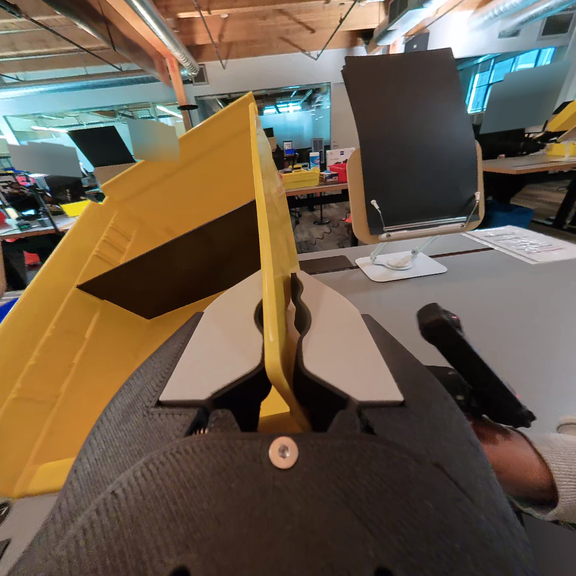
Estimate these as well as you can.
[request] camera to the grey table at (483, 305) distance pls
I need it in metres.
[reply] It's roughly 0.547 m from the lens.
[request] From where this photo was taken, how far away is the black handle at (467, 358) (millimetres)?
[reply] 214 mm.
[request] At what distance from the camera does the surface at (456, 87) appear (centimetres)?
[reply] Roughly 60.7 cm from the viewpoint.
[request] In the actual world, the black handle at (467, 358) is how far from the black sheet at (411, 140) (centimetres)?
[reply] It's about 58.7 cm.
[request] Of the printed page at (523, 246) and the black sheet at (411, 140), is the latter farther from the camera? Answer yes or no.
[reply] no
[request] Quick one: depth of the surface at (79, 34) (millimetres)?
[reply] It's about 4283 mm away.
